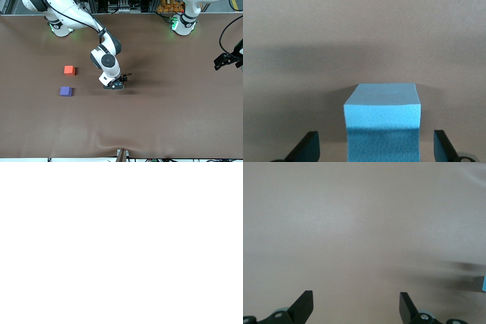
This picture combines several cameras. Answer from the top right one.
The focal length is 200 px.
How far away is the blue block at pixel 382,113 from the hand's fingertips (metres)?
0.034
